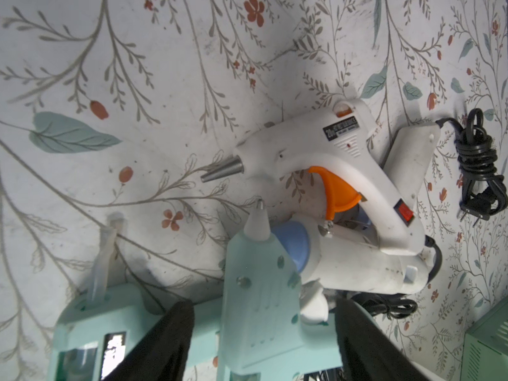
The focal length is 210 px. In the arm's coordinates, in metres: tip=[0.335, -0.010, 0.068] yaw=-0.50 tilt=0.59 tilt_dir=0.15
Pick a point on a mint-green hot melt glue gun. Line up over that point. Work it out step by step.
Mint-green hot melt glue gun: pixel (260, 297)
Going straight down, the gripper lands at: (261, 310)
Gap right in the picture: about 0.000 m
Gap up in the picture: about 0.007 m
Picture right, in the arm's axes = (cos(yaw), sin(yaw)) = (cos(-0.50), sin(-0.50)) = (0.878, -0.479)
Picture up, in the arm's axes = (-sin(yaw), cos(yaw)) = (0.479, 0.878)
Move = gap right * picture right + gap up * picture up = 0.000 * (0.878, -0.479) + 0.007 * (0.479, 0.878) = (0.003, 0.006) m
Goal = tip + move = (0.335, -0.010) + (0.003, 0.006) = (0.338, -0.004) m
Distance to move = sqrt(0.003^2 + 0.006^2) = 0.007 m
Lined up before the move (within 0.02 m)? 0.007 < 0.02, so yes
